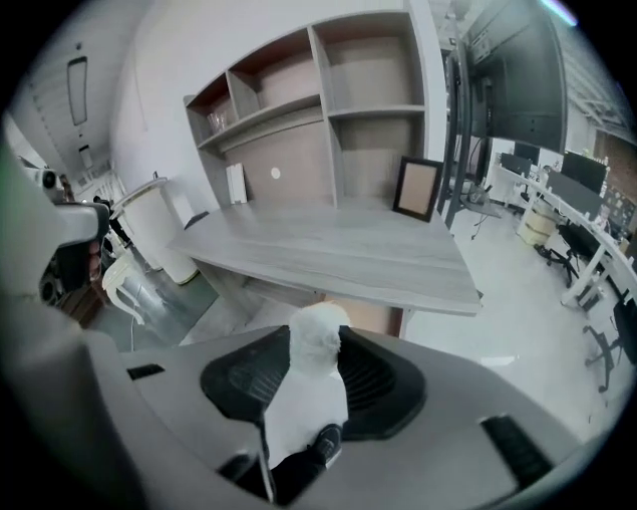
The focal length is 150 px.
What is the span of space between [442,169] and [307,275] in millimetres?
396

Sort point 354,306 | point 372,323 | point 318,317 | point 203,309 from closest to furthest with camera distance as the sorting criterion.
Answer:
1. point 318,317
2. point 372,323
3. point 354,306
4. point 203,309

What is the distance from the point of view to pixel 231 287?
0.81 meters

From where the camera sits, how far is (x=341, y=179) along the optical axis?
0.49 metres

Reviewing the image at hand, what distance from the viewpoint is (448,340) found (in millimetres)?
669

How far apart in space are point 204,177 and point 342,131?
90.8cm

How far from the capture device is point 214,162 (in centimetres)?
60.9

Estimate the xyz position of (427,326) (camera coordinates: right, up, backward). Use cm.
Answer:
(67.9, -45.0, -77.0)

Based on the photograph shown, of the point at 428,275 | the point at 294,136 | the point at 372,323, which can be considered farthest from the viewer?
the point at 294,136

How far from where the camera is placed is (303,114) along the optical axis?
0.41 m

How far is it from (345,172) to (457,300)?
0.52 metres

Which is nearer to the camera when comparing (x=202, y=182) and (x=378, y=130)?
(x=378, y=130)

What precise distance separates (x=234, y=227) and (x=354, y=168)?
1.587 ft

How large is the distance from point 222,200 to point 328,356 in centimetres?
90.1

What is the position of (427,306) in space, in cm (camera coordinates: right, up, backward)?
(15.7, -7.5, -18.3)

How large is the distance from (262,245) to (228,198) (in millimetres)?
601

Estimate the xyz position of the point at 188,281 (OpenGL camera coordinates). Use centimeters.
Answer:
(-103.3, -21.3, -97.7)

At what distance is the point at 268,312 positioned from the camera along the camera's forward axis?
1.04m

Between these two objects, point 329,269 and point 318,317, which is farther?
point 329,269

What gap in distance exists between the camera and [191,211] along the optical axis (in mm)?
1076

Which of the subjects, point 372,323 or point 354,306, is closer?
point 372,323

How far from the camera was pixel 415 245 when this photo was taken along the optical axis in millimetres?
284

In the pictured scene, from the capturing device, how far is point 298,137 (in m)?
0.49
